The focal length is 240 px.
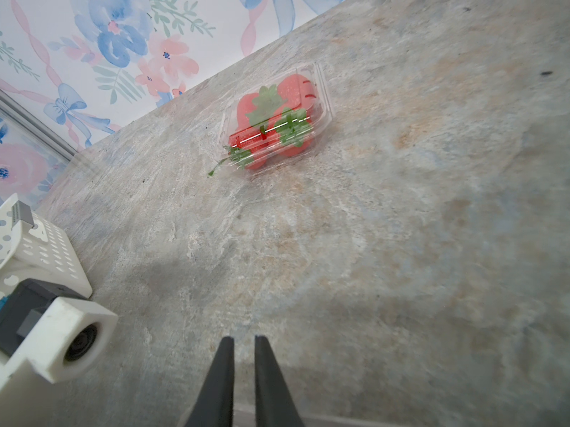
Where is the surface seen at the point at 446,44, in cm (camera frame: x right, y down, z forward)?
(13.3, -13.3, 22.5)

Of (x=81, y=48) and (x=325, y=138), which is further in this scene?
(x=81, y=48)

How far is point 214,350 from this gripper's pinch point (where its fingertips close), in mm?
73

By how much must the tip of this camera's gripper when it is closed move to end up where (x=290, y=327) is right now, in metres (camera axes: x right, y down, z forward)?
(0.017, 0.012, 0.049)

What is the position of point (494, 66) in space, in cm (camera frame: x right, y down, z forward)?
(14.3, -9.6, 19.2)

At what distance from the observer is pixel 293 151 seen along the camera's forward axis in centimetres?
20.3

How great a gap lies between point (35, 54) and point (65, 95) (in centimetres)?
8.5

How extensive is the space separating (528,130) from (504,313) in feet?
0.336

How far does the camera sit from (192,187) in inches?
10.32

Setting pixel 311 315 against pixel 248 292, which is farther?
pixel 248 292

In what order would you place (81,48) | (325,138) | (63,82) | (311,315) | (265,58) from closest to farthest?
(311,315), (325,138), (265,58), (81,48), (63,82)

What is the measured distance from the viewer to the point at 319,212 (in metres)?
0.180

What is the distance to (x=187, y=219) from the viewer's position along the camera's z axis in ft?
0.771

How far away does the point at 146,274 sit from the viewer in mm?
214

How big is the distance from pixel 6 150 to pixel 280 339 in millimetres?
789

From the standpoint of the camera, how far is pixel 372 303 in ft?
0.446

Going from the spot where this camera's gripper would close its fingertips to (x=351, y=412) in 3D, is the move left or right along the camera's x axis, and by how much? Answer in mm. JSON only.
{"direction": "right", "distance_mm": 44}

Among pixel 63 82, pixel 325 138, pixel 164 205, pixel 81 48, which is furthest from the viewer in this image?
pixel 63 82

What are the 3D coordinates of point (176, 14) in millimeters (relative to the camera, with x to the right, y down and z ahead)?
(-190, -325, 393)

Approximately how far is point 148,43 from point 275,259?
0.490 m

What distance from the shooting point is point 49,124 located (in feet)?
1.802

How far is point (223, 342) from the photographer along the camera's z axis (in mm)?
86

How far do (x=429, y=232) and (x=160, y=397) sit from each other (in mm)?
190

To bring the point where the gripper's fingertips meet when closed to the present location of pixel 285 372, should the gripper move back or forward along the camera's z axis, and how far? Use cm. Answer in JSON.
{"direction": "forward", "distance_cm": 3.7}

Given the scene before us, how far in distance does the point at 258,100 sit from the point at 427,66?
0.468ft

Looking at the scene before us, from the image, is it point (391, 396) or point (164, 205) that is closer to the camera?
point (391, 396)

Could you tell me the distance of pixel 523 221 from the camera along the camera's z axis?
0.134 m
